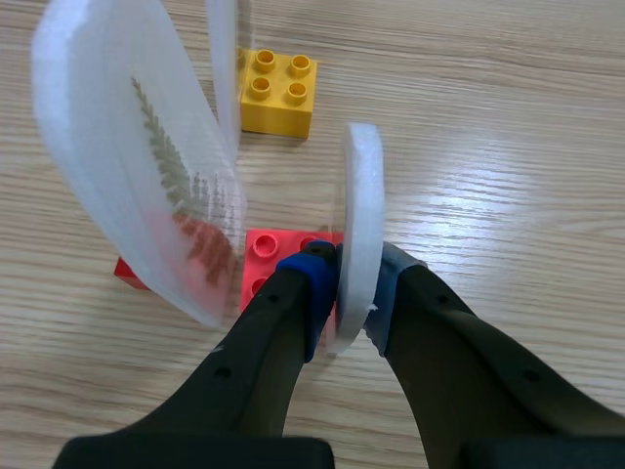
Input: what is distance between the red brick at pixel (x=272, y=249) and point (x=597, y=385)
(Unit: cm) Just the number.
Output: 14.7
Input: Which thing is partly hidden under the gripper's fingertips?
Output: A red toy brick is under the gripper's fingertips.
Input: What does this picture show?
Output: A black gripper with blue fingertips holds a thin white piece edge-on above a wooden surface, with toy bricks and a clear, white-edged piece with a fern-like leaf nearby.
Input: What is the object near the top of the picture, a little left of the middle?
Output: A yellow toy brick
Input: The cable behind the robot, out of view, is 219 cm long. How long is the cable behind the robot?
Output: 219 cm
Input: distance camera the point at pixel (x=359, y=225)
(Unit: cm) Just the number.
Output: 10.9
